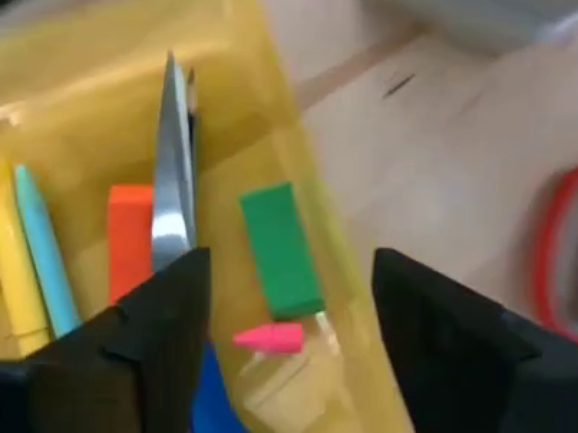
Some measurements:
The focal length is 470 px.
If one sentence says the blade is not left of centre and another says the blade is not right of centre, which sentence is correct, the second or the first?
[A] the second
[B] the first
A
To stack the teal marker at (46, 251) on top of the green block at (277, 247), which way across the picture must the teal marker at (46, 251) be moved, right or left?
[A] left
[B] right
B
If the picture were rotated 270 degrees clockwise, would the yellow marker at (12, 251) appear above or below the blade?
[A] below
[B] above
A
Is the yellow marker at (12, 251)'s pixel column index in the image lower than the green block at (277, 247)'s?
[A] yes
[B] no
A
